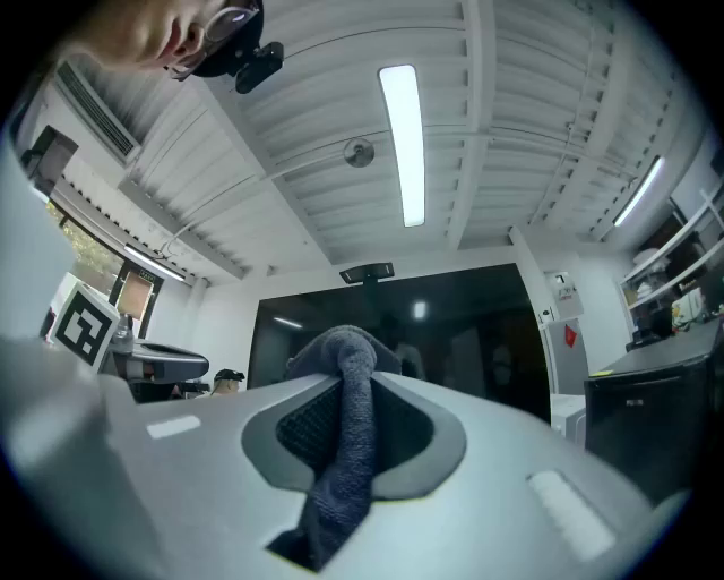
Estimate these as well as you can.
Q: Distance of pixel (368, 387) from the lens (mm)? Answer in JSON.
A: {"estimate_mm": 90}
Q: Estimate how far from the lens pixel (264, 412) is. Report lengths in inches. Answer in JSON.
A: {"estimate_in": 2.0}
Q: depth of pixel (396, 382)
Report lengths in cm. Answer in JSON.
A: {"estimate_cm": 8.5}
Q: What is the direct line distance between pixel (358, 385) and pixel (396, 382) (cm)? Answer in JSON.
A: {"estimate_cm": 2.2}
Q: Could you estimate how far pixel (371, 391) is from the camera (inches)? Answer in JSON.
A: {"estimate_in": 3.6}
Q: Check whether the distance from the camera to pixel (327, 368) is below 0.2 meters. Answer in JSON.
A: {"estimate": true}
